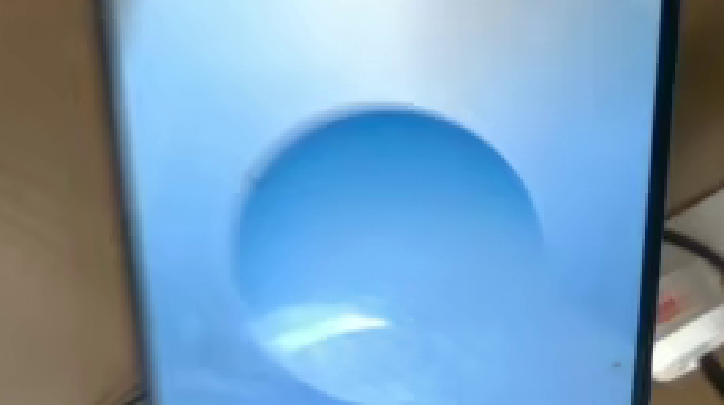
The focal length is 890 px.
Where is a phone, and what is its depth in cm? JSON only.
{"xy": [390, 53], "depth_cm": 11.7}
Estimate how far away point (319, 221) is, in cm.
12.7
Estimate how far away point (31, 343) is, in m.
0.265
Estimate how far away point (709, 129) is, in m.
0.345
